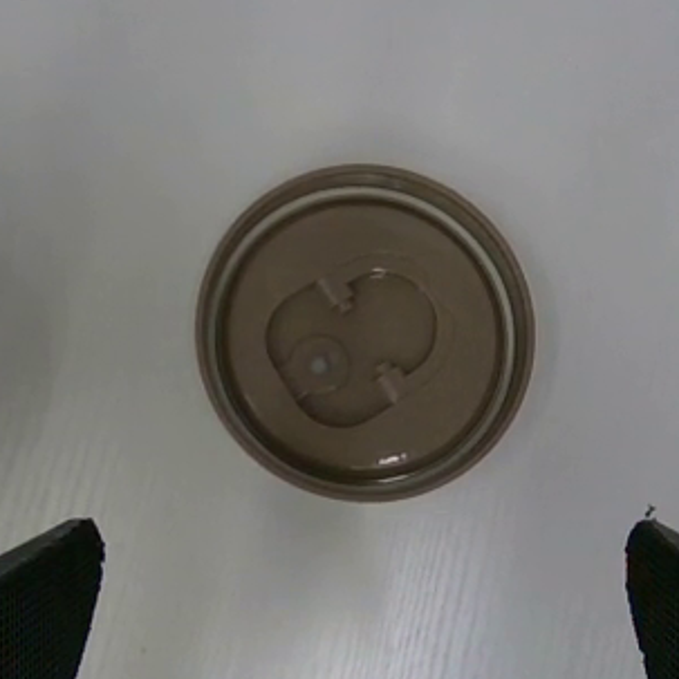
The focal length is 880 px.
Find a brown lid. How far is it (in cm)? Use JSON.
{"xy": [366, 312], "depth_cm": 30.7}
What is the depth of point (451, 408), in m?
0.305
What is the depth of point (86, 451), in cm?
29.9
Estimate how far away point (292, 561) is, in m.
0.305
